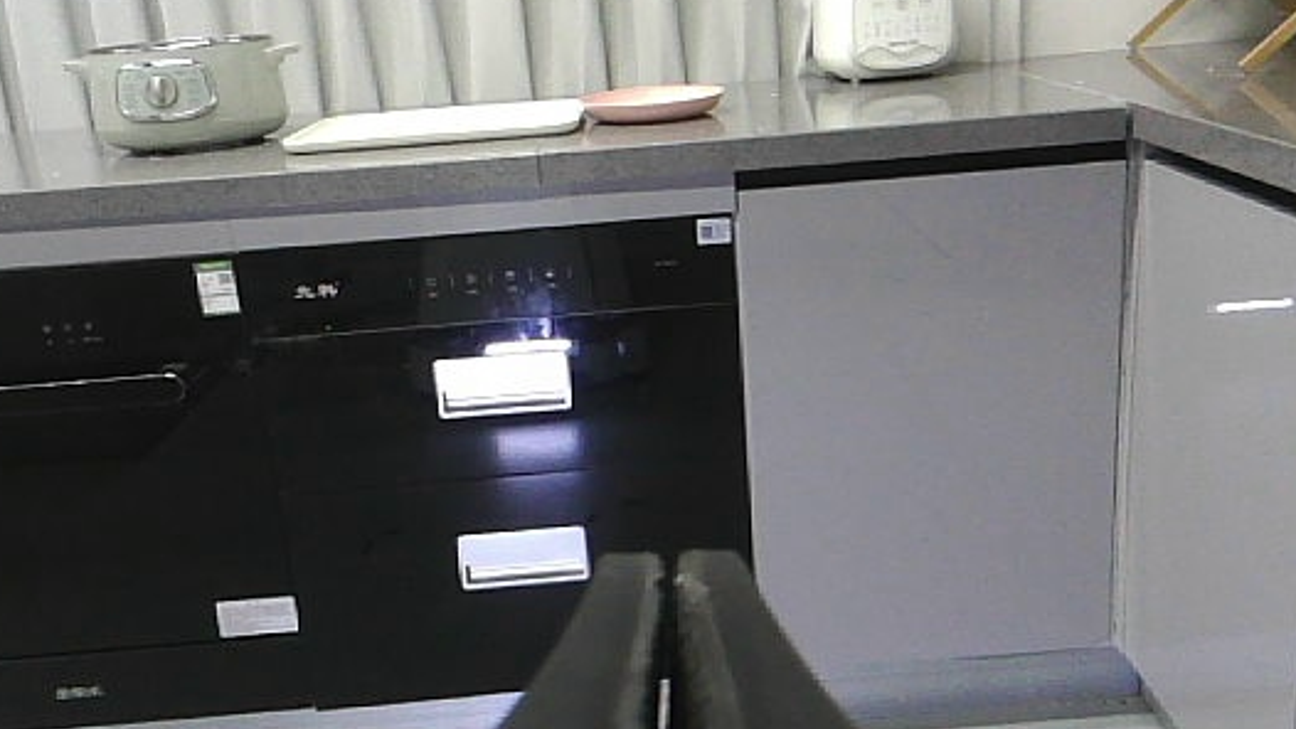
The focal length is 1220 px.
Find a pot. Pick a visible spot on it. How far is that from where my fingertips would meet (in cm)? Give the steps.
Where the fingertips would meet: at (669, 644), depth: about 12.0 cm
Pot: at (193, 92), depth: about 156.3 cm
Ahead = object depth - fingertip depth = 156.3 - 12.0 = 144.3 cm
Right of the fingertips: about -60.3 cm
Down from the fingertips: about -34.7 cm
Distance = sqrt(ahead^2 + right^2 + down^2) = sqrt(144.3^2 + (-60.3)^2 + (-34.7)^2) = 160.2 cm
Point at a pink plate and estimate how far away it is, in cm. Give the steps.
Position in the image: (636, 104)
Edge pixels: (585, 103), (715, 103)
Size in pixels = 715 - 585 = 130 px
Physical size: about 17.8 cm
Distance = focal length * physical size / size in pixels = 1220 * 17.8 / 130 = 167.0 cm
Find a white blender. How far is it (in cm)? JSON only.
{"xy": [883, 20], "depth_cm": 177.9}
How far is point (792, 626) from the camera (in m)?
1.620
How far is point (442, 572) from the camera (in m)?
1.578
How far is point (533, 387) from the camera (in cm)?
150.3
